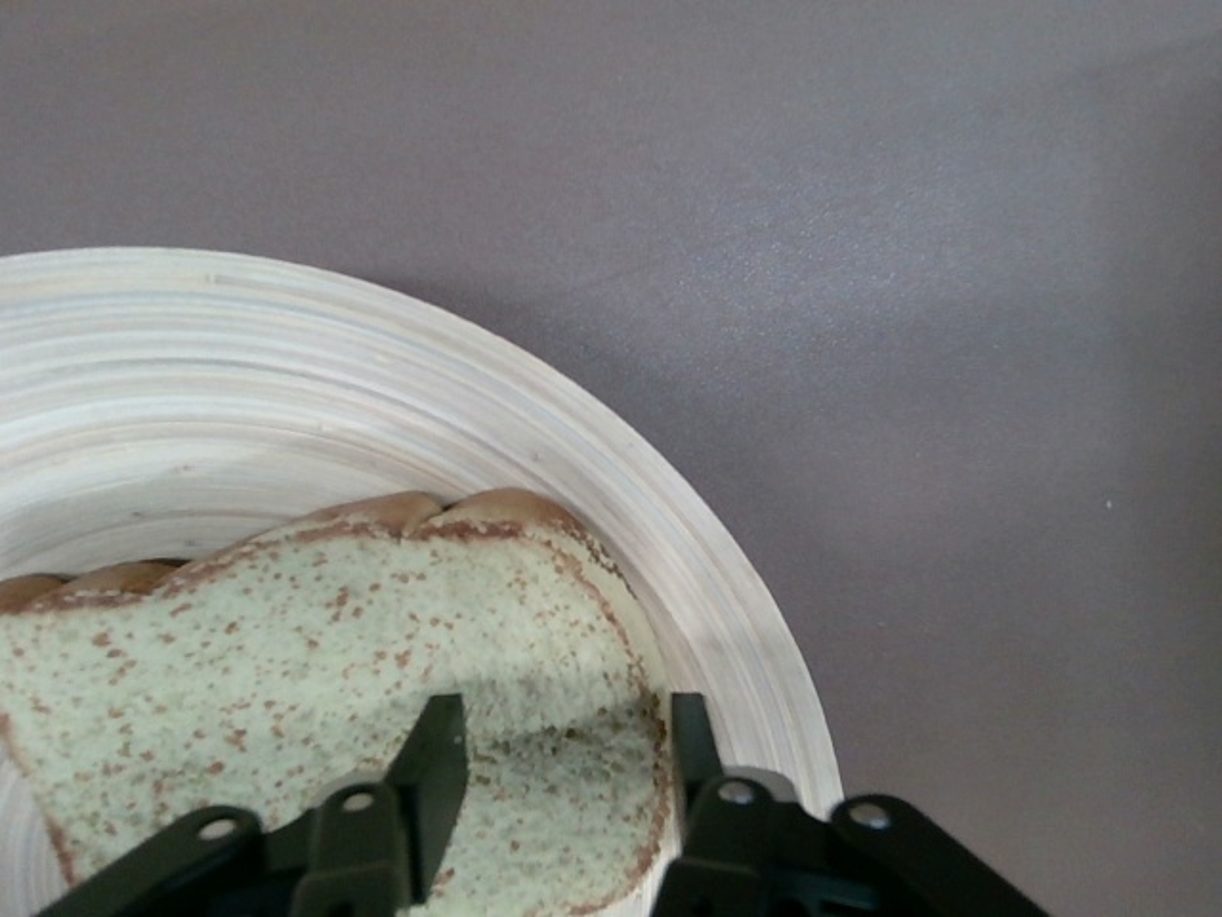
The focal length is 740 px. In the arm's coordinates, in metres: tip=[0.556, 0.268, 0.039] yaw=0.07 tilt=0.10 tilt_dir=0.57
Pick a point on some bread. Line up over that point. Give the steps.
Bread: pixel (285, 650)
Spot straight below the gripper: (567, 730)
Offset right in the image: about -0.059 m
Offset up in the image: about 0.021 m
Image right, in the arm's axes = (cos(yaw), sin(yaw)) = (cos(0.07), sin(0.07)) = (0.998, 0.070)
Image up, in the arm's axes = (-sin(yaw), cos(yaw)) = (-0.070, 0.998)
Move = offset right * image right + offset up * image up = -0.059 * (0.998, 0.070) + 0.021 * (-0.070, 0.998) = (-0.060, 0.017) m
Goal = tip + move = (0.556, 0.268) + (-0.060, 0.017) = (0.496, 0.285) m
Length of the move = sqrt((-0.060)^2 + 0.017^2) = 0.062 m
Lined up before moving (within 0.02 m)? 0.062 >= 0.02, so no
